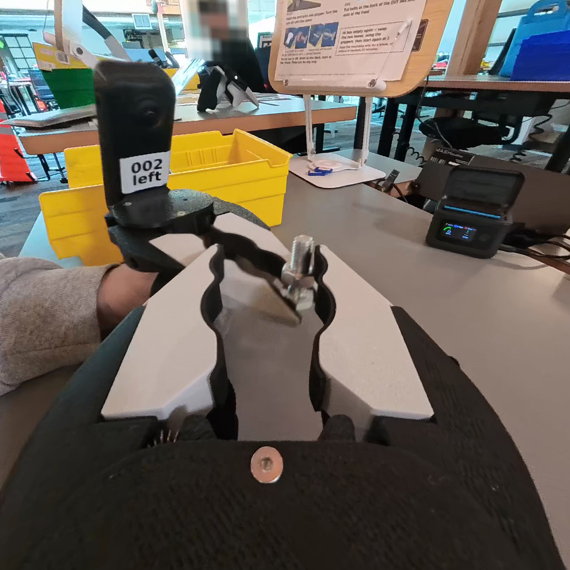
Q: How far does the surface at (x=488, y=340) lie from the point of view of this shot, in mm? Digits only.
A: 253
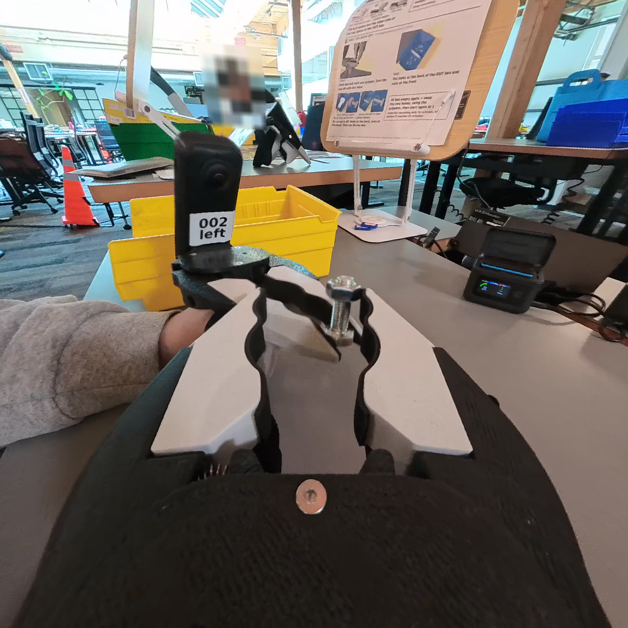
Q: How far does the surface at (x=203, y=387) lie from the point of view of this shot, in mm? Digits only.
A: 78
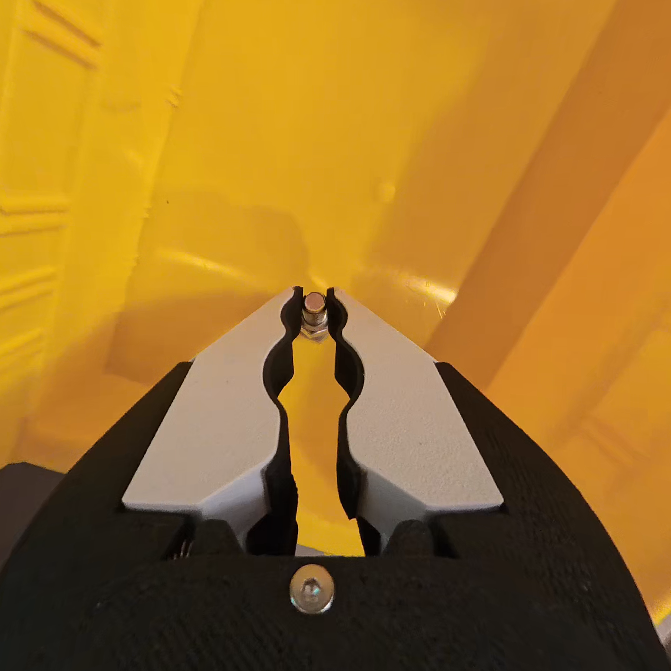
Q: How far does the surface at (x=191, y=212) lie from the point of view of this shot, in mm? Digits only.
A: 162
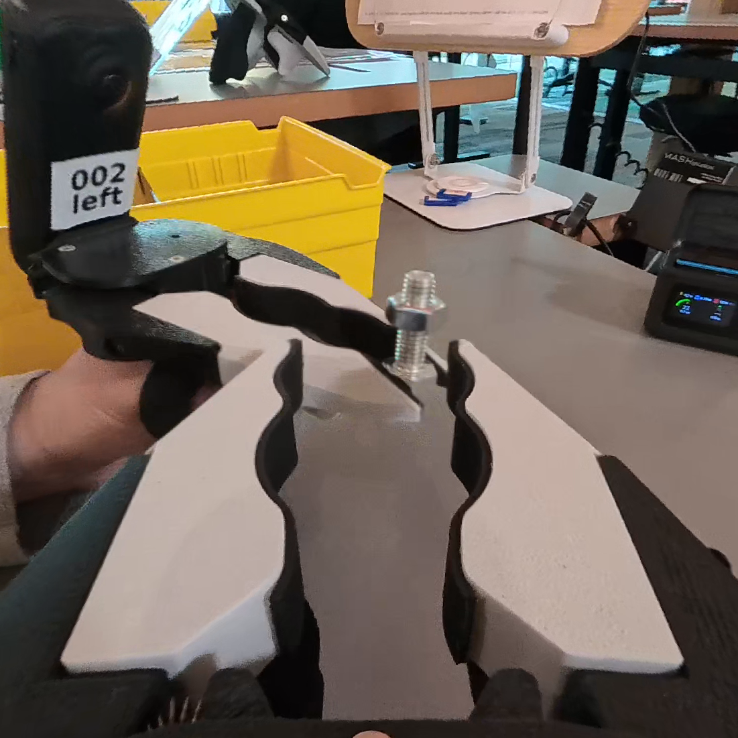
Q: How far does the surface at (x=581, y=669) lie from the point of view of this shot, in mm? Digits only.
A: 60
